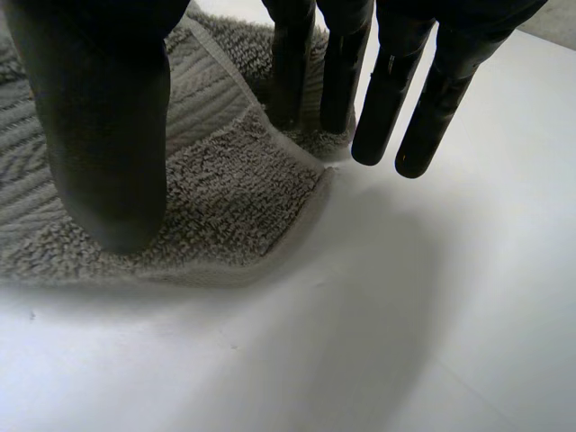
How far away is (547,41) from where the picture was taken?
481mm

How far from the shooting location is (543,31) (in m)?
0.494

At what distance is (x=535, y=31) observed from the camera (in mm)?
499

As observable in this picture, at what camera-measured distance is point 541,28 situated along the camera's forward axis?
49.4 centimetres

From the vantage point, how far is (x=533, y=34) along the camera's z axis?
503mm

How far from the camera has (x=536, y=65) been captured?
439mm

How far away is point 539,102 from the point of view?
15.18 inches
